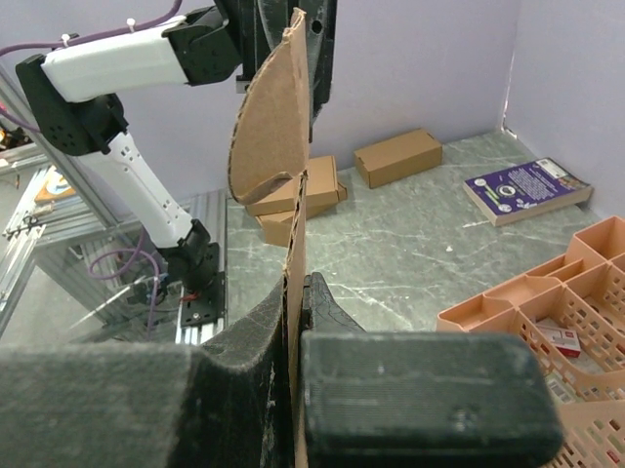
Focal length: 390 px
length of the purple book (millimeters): 204
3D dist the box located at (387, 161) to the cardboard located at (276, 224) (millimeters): 285
